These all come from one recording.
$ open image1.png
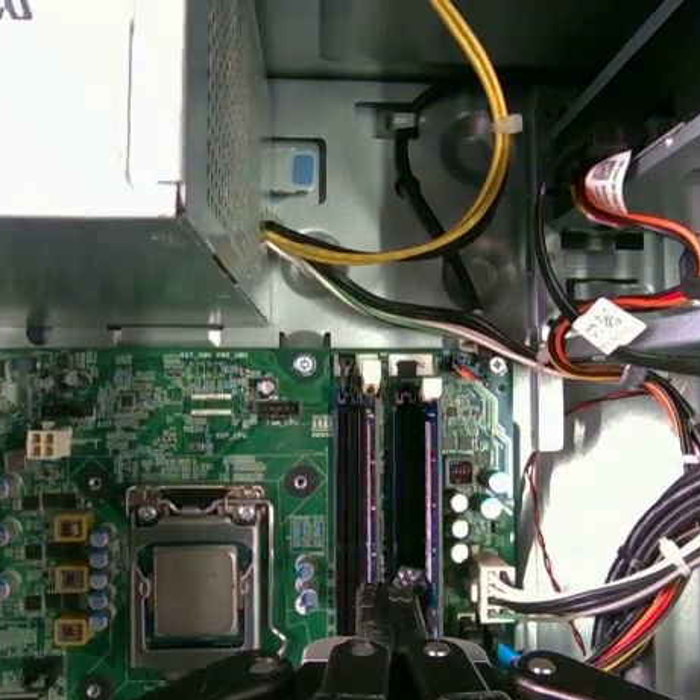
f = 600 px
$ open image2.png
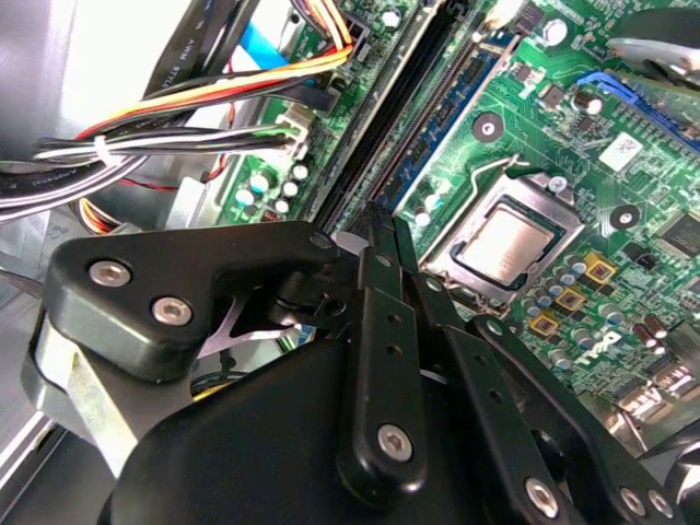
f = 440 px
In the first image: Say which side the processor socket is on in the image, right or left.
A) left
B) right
A) left
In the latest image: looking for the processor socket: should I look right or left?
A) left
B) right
B) right
